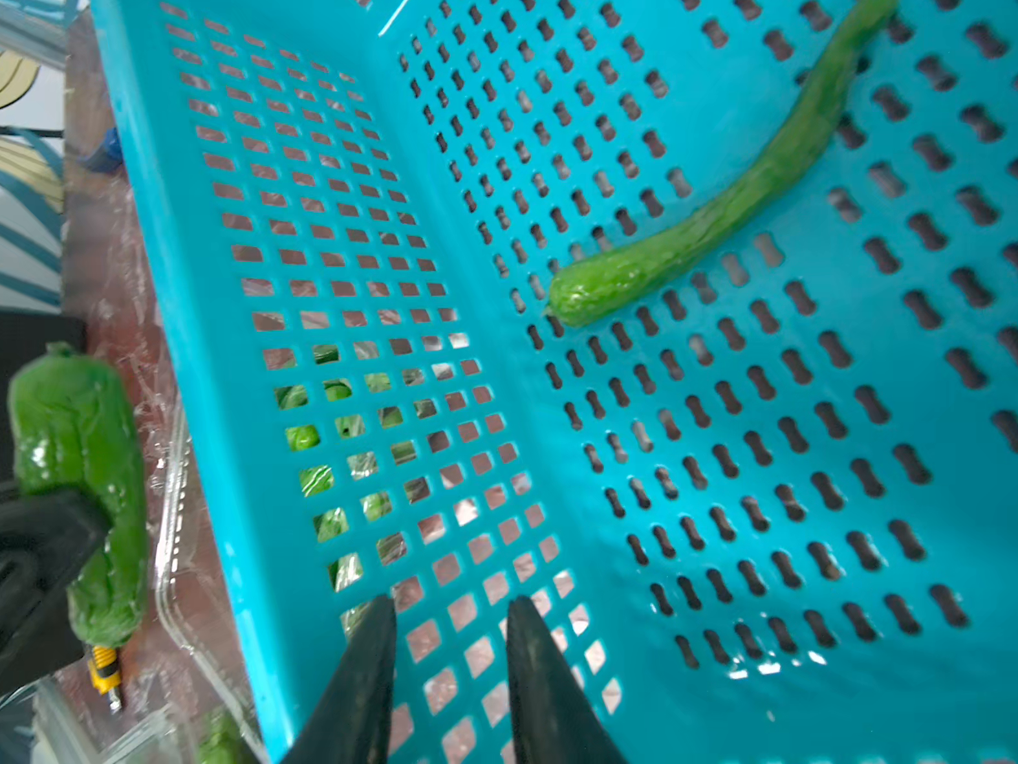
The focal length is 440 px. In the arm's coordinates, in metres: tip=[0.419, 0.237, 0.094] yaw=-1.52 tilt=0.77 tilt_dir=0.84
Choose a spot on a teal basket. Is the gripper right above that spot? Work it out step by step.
Teal basket: at (762, 477)
Where the gripper would land: (557, 539)
Error right in the picture ~ 0.056 m
Error up in the picture ~ 0.024 m
Picture right, in the arm's axes = (cos(yaw), sin(yaw)) = (cos(-1.52), sin(-1.52)) = (0.051, -0.999)
Picture up, in the arm's axes = (-sin(yaw), cos(yaw)) = (0.999, 0.051)
Move = error right * picture right + error up * picture up = 0.056 * (0.051, -0.999) + 0.024 * (0.999, 0.051) = (0.027, -0.055) m
New position = tip + move = (0.419, 0.237) + (0.027, -0.055) = (0.446, 0.182) m
Length of the move = sqrt(0.027**2 + (-0.055)**2) = 0.061 m
Lined up (within 0.02 m)? 0.061 >= 0.02, so no
